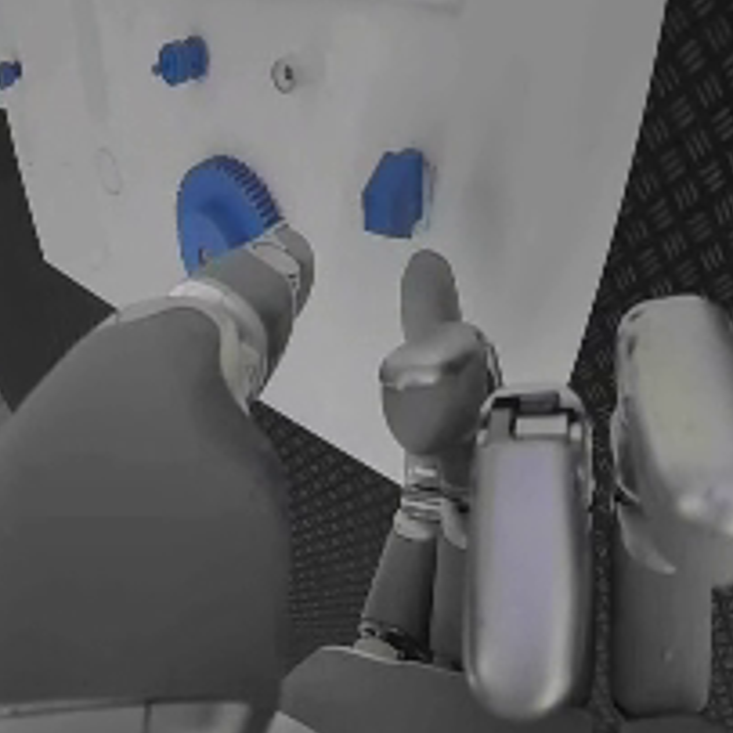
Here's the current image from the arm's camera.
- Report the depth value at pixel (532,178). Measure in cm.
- Roughly 13.2 cm
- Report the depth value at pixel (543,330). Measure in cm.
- Roughly 15.3 cm
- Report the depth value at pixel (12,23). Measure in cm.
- Roughly 20.7 cm
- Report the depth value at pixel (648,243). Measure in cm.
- Roughly 12.9 cm
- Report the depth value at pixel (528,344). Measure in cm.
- Roughly 15.9 cm
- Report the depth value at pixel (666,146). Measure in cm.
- Roughly 11.5 cm
